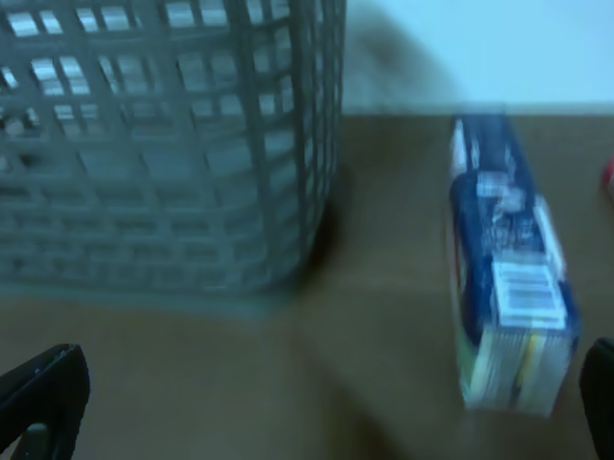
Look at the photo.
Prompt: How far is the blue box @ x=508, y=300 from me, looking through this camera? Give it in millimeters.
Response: 206

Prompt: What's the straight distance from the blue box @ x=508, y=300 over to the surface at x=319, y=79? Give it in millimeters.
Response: 170

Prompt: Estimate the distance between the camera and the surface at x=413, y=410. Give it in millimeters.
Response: 242

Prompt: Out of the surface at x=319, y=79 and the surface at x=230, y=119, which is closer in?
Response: surface at x=230, y=119

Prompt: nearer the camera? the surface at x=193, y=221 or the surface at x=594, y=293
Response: surface at x=193, y=221

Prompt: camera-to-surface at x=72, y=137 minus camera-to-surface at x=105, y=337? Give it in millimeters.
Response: -104

